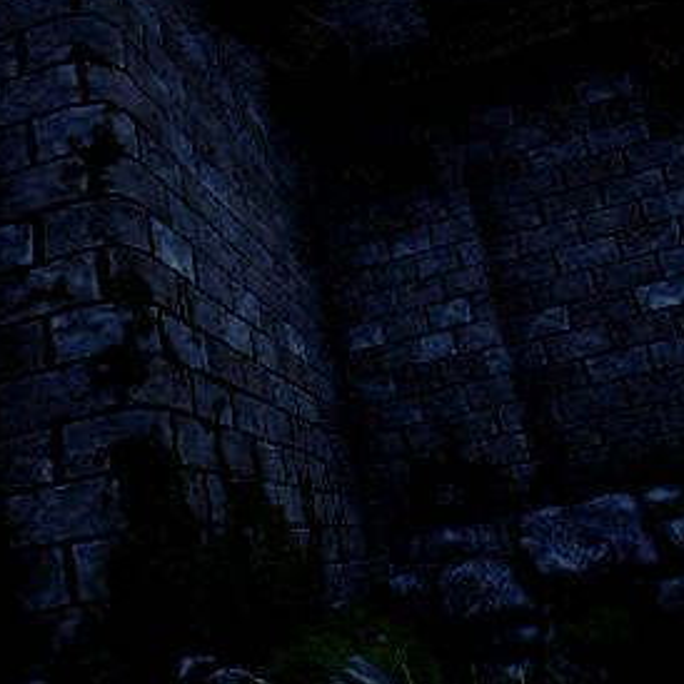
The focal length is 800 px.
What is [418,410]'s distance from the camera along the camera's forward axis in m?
5.10

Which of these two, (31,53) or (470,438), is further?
(470,438)

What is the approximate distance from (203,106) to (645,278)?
9.82 ft

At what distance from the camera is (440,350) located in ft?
16.9

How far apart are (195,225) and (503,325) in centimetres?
261

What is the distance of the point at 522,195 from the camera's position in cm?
547

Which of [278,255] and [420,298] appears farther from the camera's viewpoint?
[420,298]

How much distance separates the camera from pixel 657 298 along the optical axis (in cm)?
511

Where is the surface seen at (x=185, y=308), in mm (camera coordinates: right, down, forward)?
(-594, -128, 2992)

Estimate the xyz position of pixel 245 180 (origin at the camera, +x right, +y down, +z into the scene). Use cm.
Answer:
(-53, -87, 430)

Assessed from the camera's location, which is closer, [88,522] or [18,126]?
[88,522]

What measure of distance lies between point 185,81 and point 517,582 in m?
3.10

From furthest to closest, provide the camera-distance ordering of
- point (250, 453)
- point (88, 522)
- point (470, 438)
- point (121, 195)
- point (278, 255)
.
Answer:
point (470, 438) > point (278, 255) > point (250, 453) > point (121, 195) > point (88, 522)

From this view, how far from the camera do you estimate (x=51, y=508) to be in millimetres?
2468

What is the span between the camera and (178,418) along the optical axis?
8.80ft

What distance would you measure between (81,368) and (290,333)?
198 centimetres

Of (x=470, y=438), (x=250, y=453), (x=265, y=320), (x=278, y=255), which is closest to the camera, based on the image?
(x=250, y=453)

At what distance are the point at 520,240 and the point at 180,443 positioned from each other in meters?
3.40

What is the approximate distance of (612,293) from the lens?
5.18m

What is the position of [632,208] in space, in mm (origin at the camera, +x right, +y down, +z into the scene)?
(1877, -868, 5275)

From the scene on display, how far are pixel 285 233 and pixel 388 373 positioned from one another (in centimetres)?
112

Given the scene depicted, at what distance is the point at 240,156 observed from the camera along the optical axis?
4.32 metres

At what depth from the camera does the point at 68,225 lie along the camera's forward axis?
2.68 m
